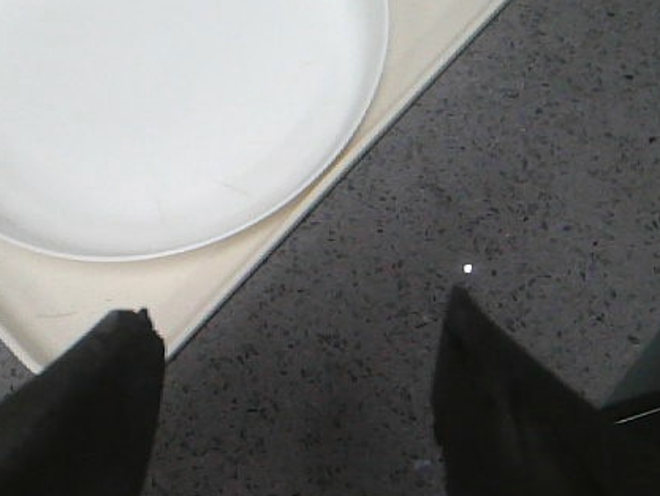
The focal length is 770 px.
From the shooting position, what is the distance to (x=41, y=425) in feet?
0.268

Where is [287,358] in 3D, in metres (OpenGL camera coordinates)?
(-0.014, -0.036, -0.260)

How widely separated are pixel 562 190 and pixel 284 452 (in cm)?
12.9

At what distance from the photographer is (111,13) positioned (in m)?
0.305

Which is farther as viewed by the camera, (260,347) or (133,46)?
(133,46)

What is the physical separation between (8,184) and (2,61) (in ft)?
0.184

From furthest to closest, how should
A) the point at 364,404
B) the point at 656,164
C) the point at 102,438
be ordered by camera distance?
1. the point at 656,164
2. the point at 364,404
3. the point at 102,438

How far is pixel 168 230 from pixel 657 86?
7.23 inches

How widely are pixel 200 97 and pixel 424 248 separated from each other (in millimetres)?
102

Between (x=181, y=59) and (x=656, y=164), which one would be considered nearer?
(x=656, y=164)

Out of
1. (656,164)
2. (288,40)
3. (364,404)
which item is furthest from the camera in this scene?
(288,40)

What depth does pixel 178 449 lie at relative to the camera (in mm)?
252

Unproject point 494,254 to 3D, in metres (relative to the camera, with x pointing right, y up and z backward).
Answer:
(0.056, -0.002, -0.268)

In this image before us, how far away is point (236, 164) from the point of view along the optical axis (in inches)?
11.03

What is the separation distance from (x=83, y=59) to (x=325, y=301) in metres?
0.137

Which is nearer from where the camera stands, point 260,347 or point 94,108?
point 260,347

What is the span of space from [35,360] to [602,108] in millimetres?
215

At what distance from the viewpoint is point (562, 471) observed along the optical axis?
0.274ft

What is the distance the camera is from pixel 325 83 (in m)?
0.288

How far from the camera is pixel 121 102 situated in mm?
291

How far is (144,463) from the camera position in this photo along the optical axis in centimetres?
11.3

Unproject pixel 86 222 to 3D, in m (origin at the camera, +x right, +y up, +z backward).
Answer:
(-0.087, 0.009, -0.274)

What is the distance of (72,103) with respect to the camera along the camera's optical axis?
0.292 meters
